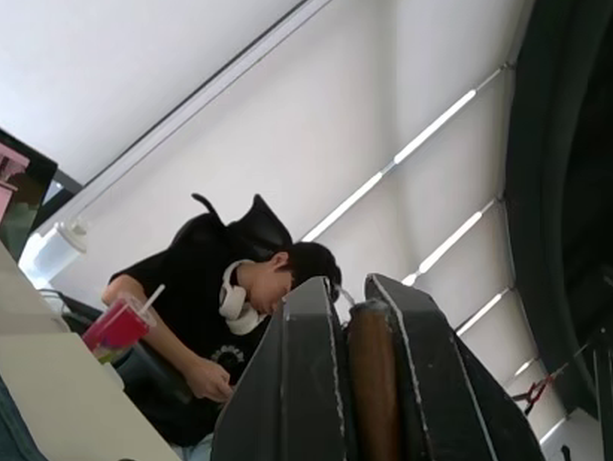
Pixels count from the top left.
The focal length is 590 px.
Question: How far is the braided belt at column 373, row 412 from where the picture was taken? (in millimetres)
Answer: Its depth is about 66 millimetres.

Question: Say whether the surface at column 99, row 176 sits closer to the lens than the surface at column 18, row 91 does. True or false?
Answer: false

Question: Is the distance from the camera to the surface at column 194, row 132 greater than the distance to the surface at column 357, row 394? True or false?
Answer: true

Question: Give an estimate of the distance between the surface at column 99, row 176 and the braided belt at column 373, row 412. (in millimetres)
Answer: It's about 1475 millimetres.

Question: i need the depth for the surface at column 21, row 451
(in millimetres)
Answer: That's 387 millimetres.

Question: What depth would a depth sensor at the camera report for the surface at column 32, row 451? (in millimetres)
Answer: It's about 397 millimetres away.

Question: How far away does the surface at column 90, row 193 sit from the point where this was shot? (in millimetres)
Answer: I'd estimate 1450 millimetres.

